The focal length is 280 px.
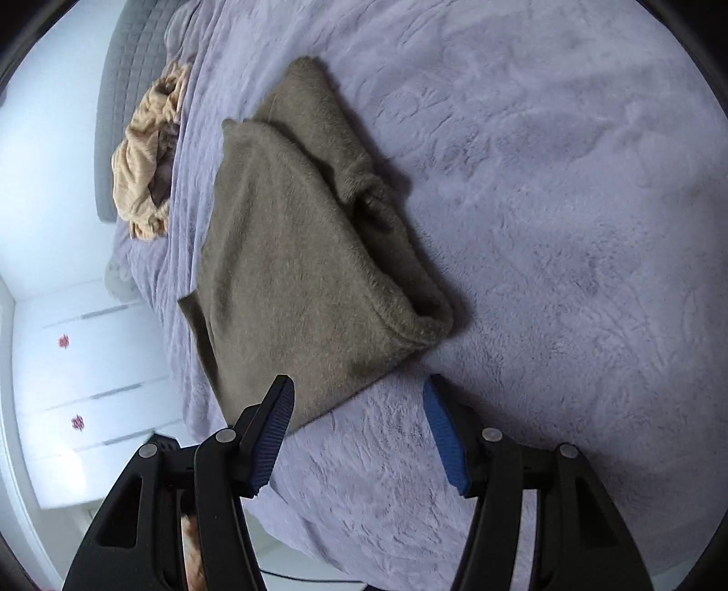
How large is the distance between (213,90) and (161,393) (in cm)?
185.5

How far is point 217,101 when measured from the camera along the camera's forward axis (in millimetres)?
298

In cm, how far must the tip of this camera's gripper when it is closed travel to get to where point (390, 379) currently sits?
1.5

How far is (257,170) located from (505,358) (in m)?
0.203

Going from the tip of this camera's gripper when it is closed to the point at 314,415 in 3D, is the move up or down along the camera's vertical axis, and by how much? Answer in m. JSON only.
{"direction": "down", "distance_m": 0.035}

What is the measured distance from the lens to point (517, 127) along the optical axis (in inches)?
2.68

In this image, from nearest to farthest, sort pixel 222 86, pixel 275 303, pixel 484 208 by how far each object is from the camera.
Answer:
pixel 484 208 → pixel 275 303 → pixel 222 86

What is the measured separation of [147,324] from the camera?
166.8 cm

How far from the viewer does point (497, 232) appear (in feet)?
0.276

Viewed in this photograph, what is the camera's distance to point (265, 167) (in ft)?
0.580

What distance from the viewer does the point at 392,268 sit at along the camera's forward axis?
111 mm

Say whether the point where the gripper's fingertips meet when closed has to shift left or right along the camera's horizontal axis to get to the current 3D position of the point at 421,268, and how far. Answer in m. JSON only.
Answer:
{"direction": "right", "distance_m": 0.023}

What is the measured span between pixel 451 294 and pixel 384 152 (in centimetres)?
7.1

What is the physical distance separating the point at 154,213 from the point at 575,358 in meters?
1.060

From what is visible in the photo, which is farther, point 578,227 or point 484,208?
point 484,208

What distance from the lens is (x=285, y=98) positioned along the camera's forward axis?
0.146 meters

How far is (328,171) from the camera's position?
124 mm

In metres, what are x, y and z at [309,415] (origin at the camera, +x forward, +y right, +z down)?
(0.181, -0.033, 0.073)

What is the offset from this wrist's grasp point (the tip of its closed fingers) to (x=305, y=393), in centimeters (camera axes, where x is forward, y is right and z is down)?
(4.5, -3.5, 1.9)

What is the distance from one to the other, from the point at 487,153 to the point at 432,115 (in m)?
0.031

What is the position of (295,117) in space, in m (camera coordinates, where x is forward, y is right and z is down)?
(0.139, -0.038, -0.117)

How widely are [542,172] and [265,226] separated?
17.2cm

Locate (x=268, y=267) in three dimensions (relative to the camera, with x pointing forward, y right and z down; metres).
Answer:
(0.190, -0.063, -0.029)

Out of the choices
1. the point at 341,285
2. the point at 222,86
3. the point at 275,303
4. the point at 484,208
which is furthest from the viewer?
the point at 222,86

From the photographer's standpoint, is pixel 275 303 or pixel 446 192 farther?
pixel 275 303

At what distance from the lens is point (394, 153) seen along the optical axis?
0.359 ft

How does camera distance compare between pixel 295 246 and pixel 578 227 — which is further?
pixel 295 246
